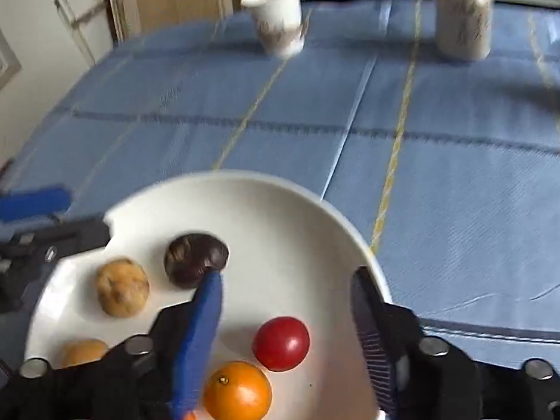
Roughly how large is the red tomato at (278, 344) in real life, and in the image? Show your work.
Physical size ≈ 3.1 cm
Endpoints: (252, 344), (310, 344)
Size in the image = 310 − 252 = 58 px
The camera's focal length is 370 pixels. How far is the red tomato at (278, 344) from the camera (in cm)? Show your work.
Distance from the camera = focal length × physical size ÷ size in the image = 370 × 3.1 ÷ 58 = 19.8 cm
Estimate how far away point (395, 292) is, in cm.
22.4
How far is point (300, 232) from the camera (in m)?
0.245
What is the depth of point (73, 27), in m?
1.252
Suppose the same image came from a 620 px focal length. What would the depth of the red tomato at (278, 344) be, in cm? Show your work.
Distance from the camera = focal length × physical size ÷ size in the image = 620 × 3.1 ÷ 58 = 33.1 cm
